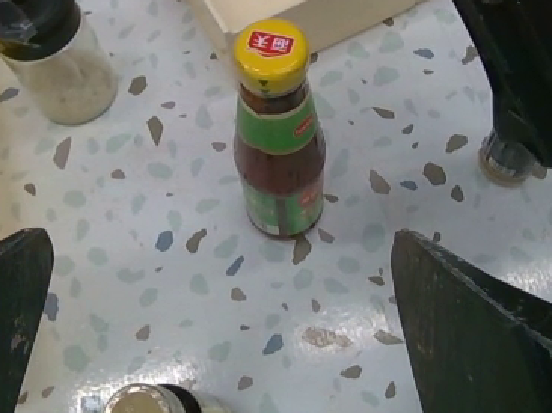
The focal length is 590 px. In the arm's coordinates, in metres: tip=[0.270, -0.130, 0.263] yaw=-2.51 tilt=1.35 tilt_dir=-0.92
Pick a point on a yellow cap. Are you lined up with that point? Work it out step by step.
Yellow cap: at (270, 52)
Going straight down, the gripper lands at: (276, 382)
Offset right in the picture ~ 0.012 m
Offset up in the picture ~ 0.106 m
Picture right, in the arm's axes = (cos(yaw), sin(yaw)) = (cos(-2.51), sin(-2.51)) = (-0.807, -0.590)
Picture up, in the arm's axes = (-sin(yaw), cos(yaw)) = (0.590, -0.807)
Move = offset right * picture right + offset up * picture up = 0.012 * (-0.807, -0.590) + 0.106 * (0.590, -0.807) = (0.053, -0.093) m
New position = tip + move = (0.270, -0.130) + (0.053, -0.093) = (0.323, -0.223) m
Distance to move = sqrt(0.053**2 + (-0.093)**2) = 0.107 m
Lined up (within 0.02 m)? 0.107 >= 0.02, so no
